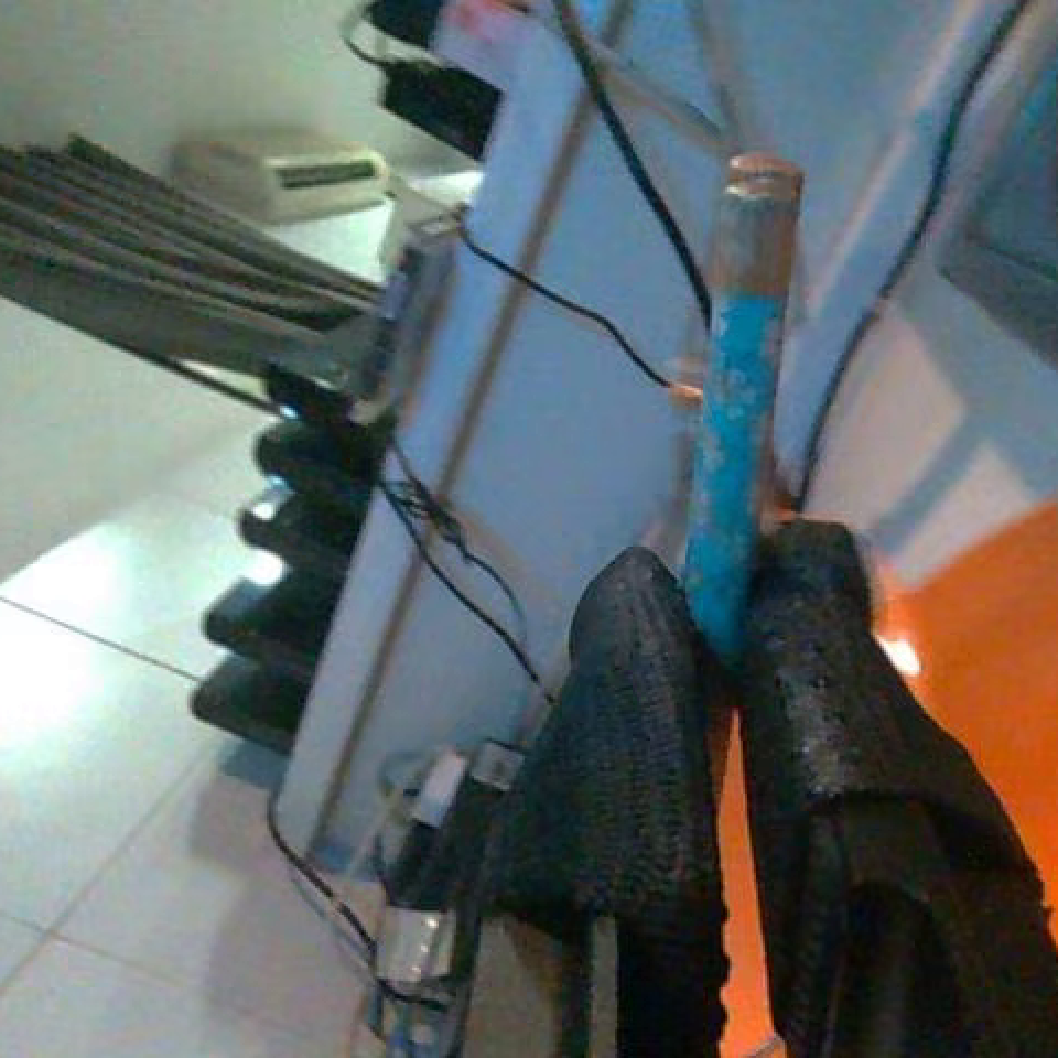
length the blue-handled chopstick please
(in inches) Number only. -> 1.9
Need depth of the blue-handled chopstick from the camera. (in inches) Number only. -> 3.4
